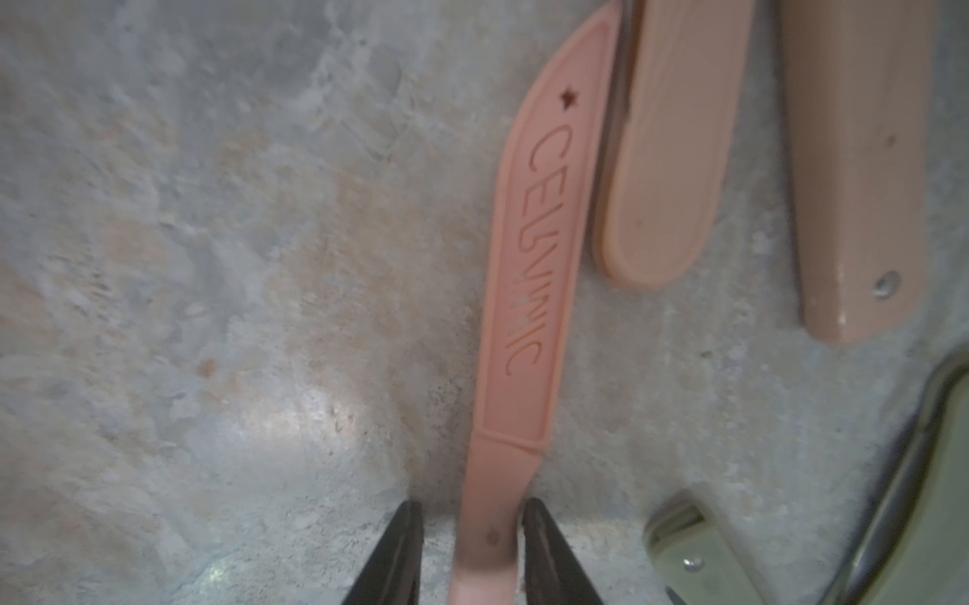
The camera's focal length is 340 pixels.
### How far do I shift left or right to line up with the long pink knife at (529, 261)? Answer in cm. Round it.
right by 1 cm

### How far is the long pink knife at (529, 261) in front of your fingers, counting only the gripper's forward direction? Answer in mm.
8 mm

